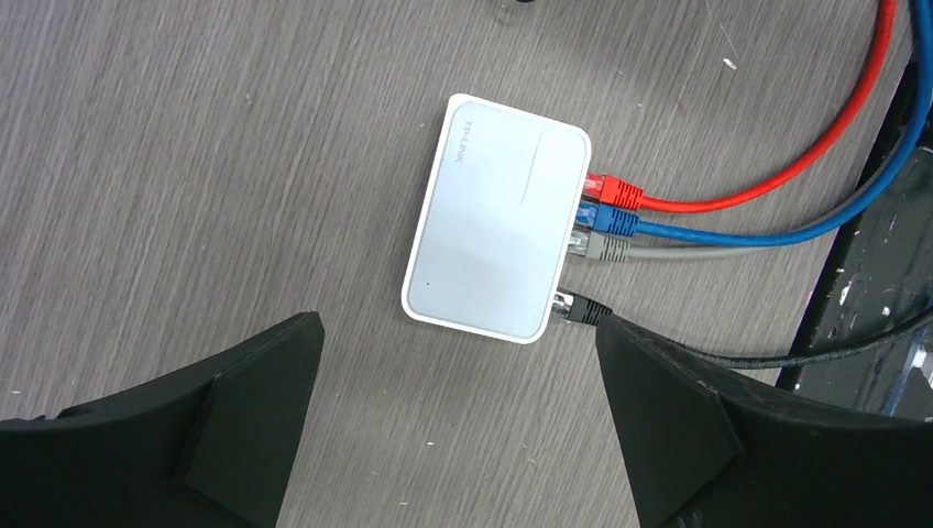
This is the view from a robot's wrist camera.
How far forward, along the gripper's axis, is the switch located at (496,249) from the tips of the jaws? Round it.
6 cm.
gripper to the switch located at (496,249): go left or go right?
right
